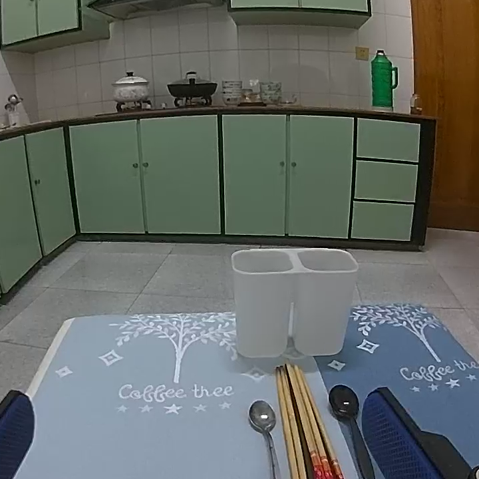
- For horizontal centring in the photo, must the white two-compartment utensil holder near (314,283) travel left or right?
- left
- The white two-compartment utensil holder near (314,283) is the goal: which vertical direction on screen gets the black spoon near (343,400) there?
- up
- To get to the black spoon near (343,400) in this view, which way must the steel spoon near (262,418) slide, left or right?
- right
- Is the steel spoon near (262,418) down or up from the white two-compartment utensil holder near (314,283), going by the image?
- down
